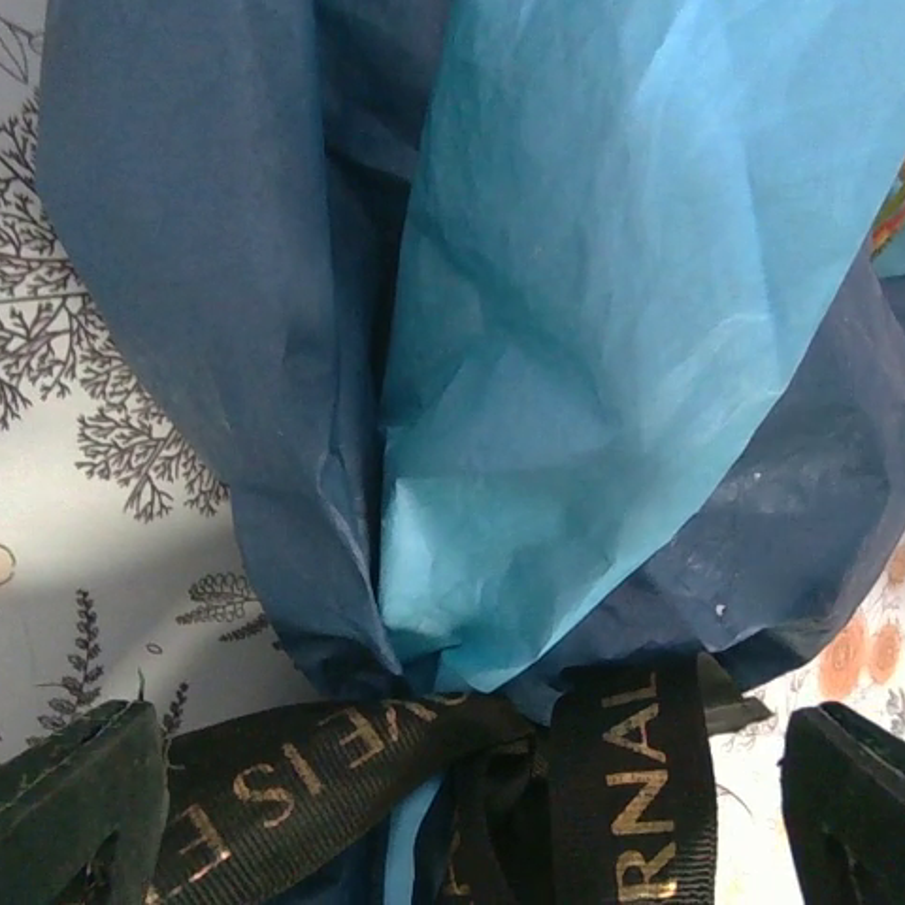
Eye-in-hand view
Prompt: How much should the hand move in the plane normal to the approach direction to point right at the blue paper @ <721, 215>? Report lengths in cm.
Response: right by 2.7 cm; up by 5.7 cm

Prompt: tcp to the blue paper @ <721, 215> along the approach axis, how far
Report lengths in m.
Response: 0.023 m

